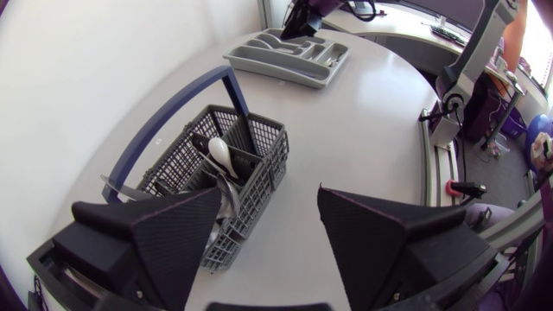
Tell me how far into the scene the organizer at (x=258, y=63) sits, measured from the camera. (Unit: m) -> Roughly 0.537 metres.
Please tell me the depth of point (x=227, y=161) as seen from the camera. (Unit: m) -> Roughly 0.264 metres.
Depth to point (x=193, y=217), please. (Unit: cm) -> Roughly 7.2 centimetres.
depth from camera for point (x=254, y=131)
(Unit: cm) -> Roughly 32.5 centimetres.
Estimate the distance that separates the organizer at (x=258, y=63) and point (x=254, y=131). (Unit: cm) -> Roughly 29.8 centimetres.
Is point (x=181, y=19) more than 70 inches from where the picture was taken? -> No.
